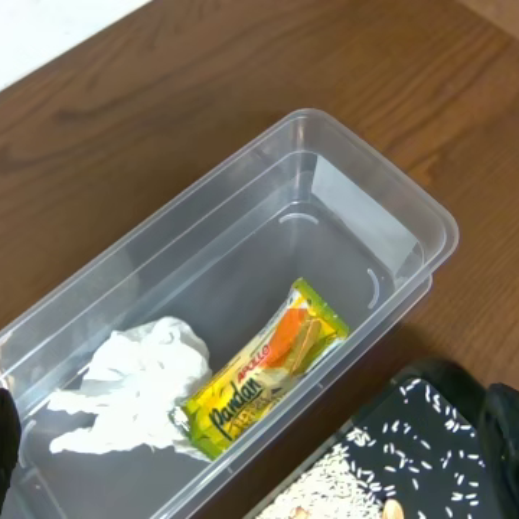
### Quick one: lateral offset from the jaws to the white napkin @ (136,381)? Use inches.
Something like 2.8 inches left.

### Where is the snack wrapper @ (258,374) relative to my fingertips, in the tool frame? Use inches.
It's 0.5 inches right, 5.3 inches down and 7.4 inches forward in the gripper's frame.

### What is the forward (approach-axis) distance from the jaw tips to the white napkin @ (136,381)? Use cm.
That'd be 18.1 centimeters.

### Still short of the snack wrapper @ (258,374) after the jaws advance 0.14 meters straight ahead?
Yes.

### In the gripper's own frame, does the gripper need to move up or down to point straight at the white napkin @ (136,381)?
In gripper coordinates, the vertical direction toward the white napkin @ (136,381) is down.

